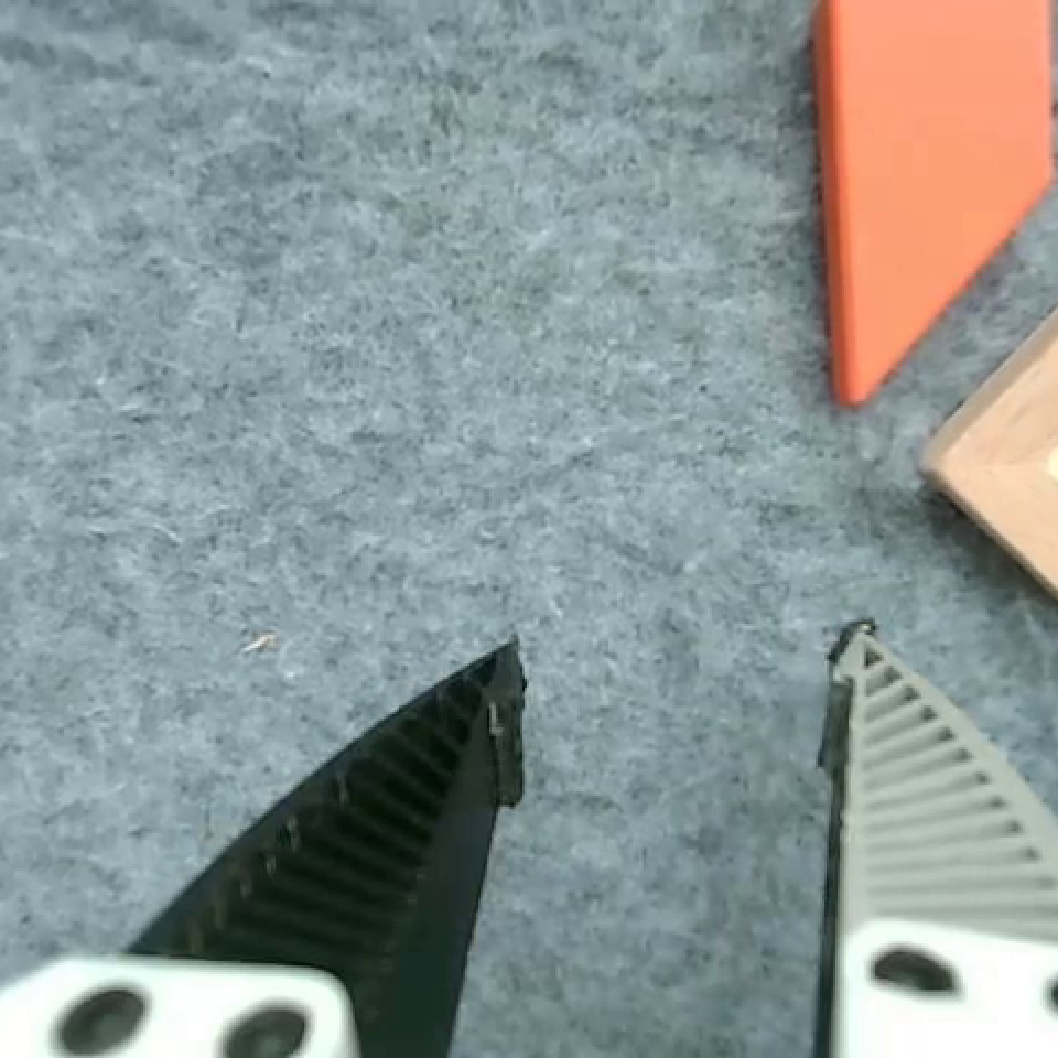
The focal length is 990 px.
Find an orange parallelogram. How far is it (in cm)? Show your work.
Position in the image: (929, 155)
Opposite edges: (823, 203), (1039, 199)
Apparent size = √((1039 - 823)² + (203 - 199)²) = 216 px
Physical size ≈ 2.5 cm
Distance from the camera = focal length · physical size / apparent size = 990 · 2.5 / 216 = 11.5 cm
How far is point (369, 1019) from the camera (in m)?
0.076
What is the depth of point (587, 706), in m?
0.140
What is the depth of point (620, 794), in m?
0.142
